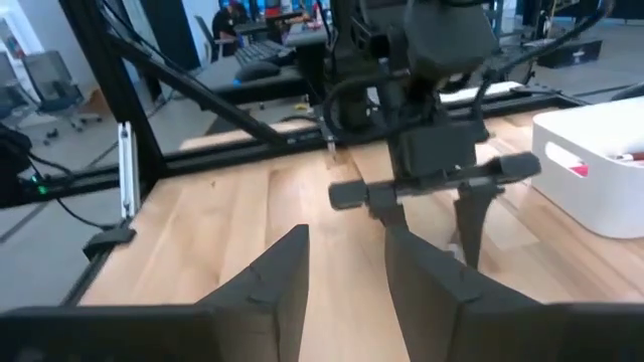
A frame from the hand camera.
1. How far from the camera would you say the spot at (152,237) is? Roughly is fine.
42 centimeters
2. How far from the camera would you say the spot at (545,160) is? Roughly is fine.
35 centimeters
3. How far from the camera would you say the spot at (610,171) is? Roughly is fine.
27 centimeters
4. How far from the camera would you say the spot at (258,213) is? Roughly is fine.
43 centimeters
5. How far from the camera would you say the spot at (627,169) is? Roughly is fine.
26 centimeters
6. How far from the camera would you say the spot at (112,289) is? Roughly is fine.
35 centimeters
